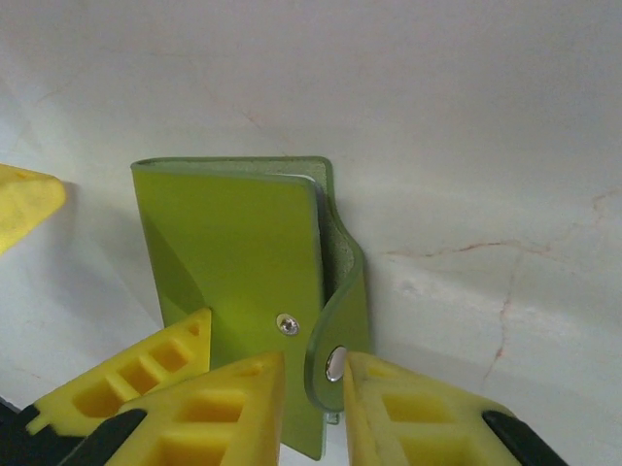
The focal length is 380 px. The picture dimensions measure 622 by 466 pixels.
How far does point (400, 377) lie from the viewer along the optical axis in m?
0.077

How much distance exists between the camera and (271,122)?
123 mm

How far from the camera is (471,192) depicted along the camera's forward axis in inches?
4.04

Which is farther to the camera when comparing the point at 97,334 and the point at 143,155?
the point at 97,334

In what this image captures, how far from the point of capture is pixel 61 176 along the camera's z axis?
183 mm

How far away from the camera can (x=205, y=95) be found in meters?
0.131

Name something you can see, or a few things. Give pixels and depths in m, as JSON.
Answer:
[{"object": "olive-green card holder", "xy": [234, 263], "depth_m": 0.128}]

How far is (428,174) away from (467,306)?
4.1 cm

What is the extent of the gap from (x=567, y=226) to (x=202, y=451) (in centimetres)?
9.6

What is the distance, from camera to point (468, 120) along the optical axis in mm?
97

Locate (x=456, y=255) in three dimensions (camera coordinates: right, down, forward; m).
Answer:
(0.042, 0.007, 0.110)

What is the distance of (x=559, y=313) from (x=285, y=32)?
0.361ft

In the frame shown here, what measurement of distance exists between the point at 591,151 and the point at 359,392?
0.076 metres

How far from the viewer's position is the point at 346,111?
0.111 m

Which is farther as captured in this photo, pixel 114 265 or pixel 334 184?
pixel 114 265

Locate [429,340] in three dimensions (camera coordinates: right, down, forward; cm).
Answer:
(3.9, 3.5, 12.3)

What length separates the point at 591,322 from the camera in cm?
9.9

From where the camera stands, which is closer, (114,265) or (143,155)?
(143,155)
